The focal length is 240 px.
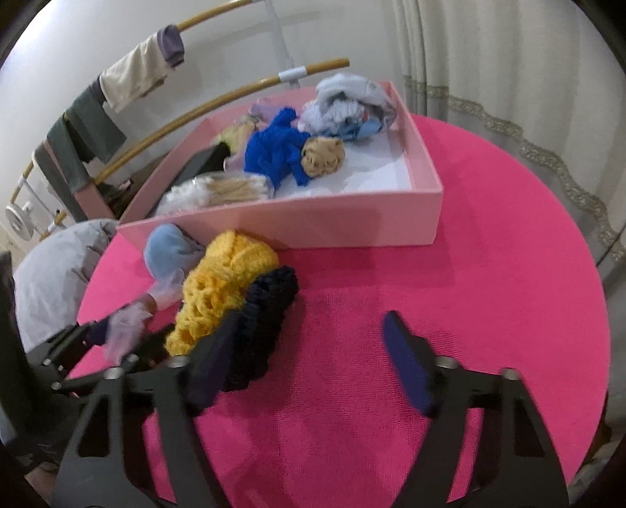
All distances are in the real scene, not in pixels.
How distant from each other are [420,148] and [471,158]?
102 mm

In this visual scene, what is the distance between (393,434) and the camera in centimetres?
9.2

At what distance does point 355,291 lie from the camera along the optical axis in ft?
0.480

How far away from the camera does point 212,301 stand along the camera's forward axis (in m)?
0.118

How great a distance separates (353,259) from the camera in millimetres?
161

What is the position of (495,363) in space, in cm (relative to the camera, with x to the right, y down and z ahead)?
(10.5, 6.2, 9.6)

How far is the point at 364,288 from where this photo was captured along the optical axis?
0.480 feet

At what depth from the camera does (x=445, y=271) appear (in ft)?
0.454

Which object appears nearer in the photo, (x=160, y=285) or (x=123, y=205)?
(x=160, y=285)

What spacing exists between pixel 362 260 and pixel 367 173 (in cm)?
9.3

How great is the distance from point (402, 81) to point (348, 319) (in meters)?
1.857

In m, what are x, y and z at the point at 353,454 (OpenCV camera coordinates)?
(0.022, 0.103, 0.090)

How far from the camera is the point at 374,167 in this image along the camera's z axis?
212 mm

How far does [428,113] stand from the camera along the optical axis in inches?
43.88

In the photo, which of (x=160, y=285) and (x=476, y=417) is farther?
(x=160, y=285)

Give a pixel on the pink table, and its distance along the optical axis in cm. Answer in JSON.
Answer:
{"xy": [430, 274], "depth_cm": 14.0}

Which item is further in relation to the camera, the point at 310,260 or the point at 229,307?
the point at 310,260

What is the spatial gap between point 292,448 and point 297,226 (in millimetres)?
134
